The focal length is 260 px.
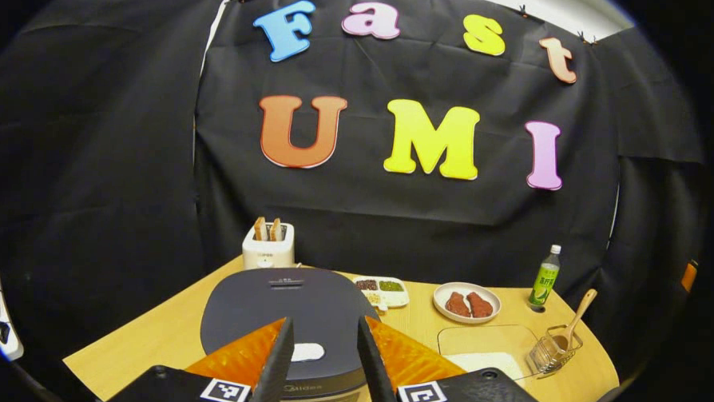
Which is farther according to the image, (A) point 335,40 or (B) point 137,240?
(A) point 335,40

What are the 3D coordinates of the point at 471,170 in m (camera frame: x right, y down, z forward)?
(0.429, -0.131, 0.877)

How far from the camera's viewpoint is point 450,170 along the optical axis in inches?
34.83

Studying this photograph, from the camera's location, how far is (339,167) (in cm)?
88.6

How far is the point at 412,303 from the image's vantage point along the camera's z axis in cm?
64.5

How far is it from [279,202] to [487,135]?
2.728 ft

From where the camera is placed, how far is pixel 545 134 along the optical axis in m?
0.79

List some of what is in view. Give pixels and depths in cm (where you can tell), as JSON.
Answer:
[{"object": "wooden spoon", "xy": [581, 311]}, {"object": "toaster", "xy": [267, 248], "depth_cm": 56.9}, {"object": "small divided dish", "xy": [382, 288], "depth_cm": 71.4}, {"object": "wire chopstick holder", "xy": [550, 353]}, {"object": "green bottle", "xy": [546, 284], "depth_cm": 56.0}, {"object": "dark grey rice cooker", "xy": [296, 303], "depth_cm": 29.4}]

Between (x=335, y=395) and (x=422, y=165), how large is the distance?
820mm

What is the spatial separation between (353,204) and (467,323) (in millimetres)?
578

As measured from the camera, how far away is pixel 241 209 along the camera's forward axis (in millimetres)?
877

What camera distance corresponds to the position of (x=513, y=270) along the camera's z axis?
2.975 ft

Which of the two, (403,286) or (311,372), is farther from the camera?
(403,286)

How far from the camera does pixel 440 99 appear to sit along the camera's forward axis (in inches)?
33.37

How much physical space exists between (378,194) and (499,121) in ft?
1.91

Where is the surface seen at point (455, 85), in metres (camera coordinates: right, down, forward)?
(0.381, -0.496, 0.824)

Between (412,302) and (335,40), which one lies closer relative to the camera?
(412,302)

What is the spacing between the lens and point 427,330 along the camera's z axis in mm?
515
